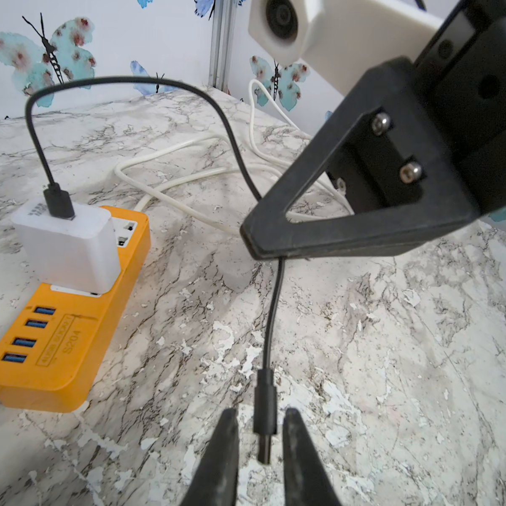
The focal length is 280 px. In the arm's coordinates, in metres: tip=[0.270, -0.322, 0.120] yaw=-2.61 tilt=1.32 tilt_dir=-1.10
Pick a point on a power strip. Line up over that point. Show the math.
Power strip: pixel (40, 367)
Going straight down, the gripper lands at: (255, 421)
Offset right in the picture ≈ -0.111 m
Offset up in the picture ≈ 0.046 m
Picture right, in the arm's axes = (cos(yaw), sin(yaw)) = (cos(-2.61), sin(-2.61)) = (-0.862, -0.507)
Picture up, in the arm's axes = (-sin(yaw), cos(yaw)) = (0.507, -0.862)
Move = offset right × picture right + offset up × picture up = -0.111 × (-0.862, -0.507) + 0.046 × (0.507, -0.862) = (0.119, 0.017) m
Goal = tip + move = (0.270, -0.322) + (0.119, 0.017) = (0.389, -0.305) m
Length of the move = √(0.119² + 0.017²) = 0.120 m
Lined up before the move (within 0.02 m)? 0.120 ≥ 0.02, so no
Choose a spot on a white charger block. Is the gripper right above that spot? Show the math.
White charger block: pixel (71, 248)
Going straight down, the gripper lands at: (255, 421)
Offset right in the picture ≈ -0.109 m
Offset up in the picture ≈ 0.097 m
Picture right, in the arm's axes = (cos(yaw), sin(yaw)) = (cos(-2.61), sin(-2.61)) = (-0.862, -0.507)
Picture up, in the arm's axes = (-sin(yaw), cos(yaw)) = (0.507, -0.862)
Move = offset right × picture right + offset up × picture up = -0.109 × (-0.862, -0.507) + 0.097 × (0.507, -0.862) = (0.143, -0.028) m
Goal = tip + move = (0.270, -0.322) + (0.143, -0.028) = (0.413, -0.350) m
Length of the move = √(0.143² + (-0.028)²) = 0.146 m
Lined up (within 0.02 m)? 0.146 ≥ 0.02, so no
